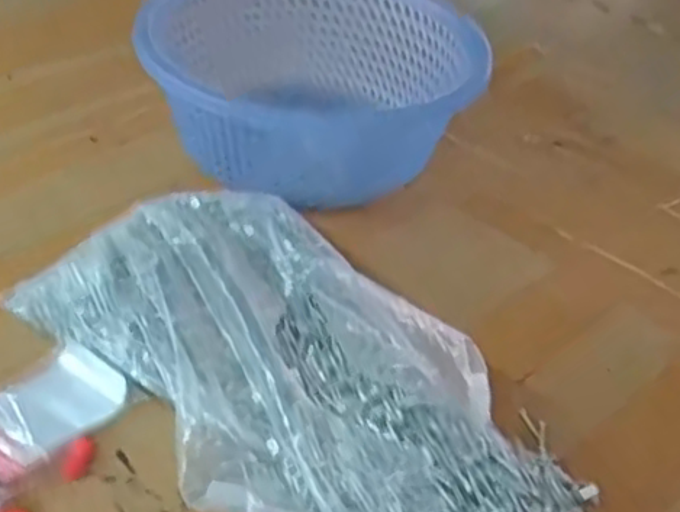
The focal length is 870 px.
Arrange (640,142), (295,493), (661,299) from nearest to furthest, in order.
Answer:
(295,493)
(661,299)
(640,142)

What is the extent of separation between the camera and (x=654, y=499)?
0.49m

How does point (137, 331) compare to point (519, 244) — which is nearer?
point (137, 331)

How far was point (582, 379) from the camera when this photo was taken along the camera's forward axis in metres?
0.56

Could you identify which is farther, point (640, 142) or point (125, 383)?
point (640, 142)

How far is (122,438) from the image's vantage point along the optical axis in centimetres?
48.6

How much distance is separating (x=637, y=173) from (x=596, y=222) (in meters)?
0.08

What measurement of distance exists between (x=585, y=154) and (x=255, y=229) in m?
0.35

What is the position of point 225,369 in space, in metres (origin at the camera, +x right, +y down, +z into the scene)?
(-0.067, 0.066, 0.502)

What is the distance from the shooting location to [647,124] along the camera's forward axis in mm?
821

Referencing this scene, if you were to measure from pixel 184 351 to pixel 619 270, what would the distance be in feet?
1.14

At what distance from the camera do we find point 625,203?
0.73 m

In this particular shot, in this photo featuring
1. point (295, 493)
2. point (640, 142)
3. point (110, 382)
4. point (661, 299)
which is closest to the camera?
point (295, 493)

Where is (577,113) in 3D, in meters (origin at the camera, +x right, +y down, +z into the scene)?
(0.221, -0.132, 0.832)

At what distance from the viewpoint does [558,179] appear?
2.434ft

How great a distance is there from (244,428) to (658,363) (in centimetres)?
27.9

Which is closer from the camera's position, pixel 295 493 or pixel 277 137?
pixel 295 493

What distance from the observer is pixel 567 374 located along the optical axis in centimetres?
56.1

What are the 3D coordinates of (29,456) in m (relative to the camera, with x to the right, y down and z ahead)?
(-0.165, 0.107, 0.453)

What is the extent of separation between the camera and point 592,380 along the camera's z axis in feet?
1.82

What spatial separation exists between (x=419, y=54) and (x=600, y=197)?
0.664 feet

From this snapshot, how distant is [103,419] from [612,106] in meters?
0.58

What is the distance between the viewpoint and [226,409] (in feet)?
1.56
